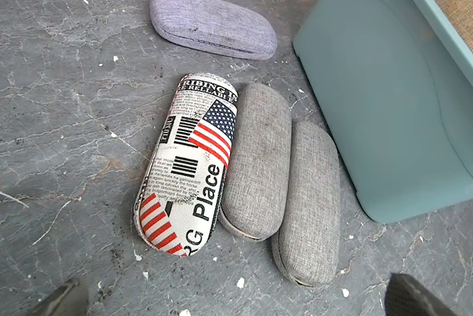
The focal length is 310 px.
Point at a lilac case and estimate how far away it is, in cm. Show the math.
Location: (211, 23)
Endpoints: (150, 10), (277, 41)
Size in pixels = √((277 - 150)² + (41 - 10)²) = 131 px
Actual size ≈ 15.6 cm
Depth = focal length × actual size / size in pixels = 310 × 15.6 / 131 = 36.9 cm
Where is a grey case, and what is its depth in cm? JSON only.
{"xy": [255, 160], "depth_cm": 27.6}
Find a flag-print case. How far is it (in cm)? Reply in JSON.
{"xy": [190, 165], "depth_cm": 24.5}
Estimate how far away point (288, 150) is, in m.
0.307
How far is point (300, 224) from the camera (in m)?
0.264
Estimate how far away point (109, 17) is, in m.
0.324
